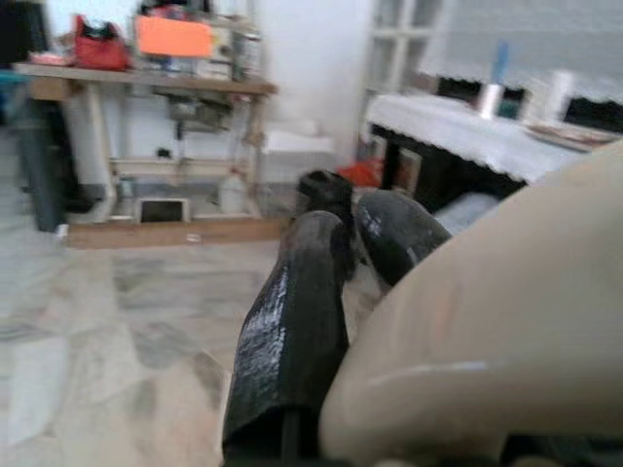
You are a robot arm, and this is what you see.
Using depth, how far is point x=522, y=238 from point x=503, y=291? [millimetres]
10
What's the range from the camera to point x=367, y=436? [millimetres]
79
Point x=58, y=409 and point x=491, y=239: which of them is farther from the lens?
point x=58, y=409
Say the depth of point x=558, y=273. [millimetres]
62
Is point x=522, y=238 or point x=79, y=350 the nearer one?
point x=522, y=238
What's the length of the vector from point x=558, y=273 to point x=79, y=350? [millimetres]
1374
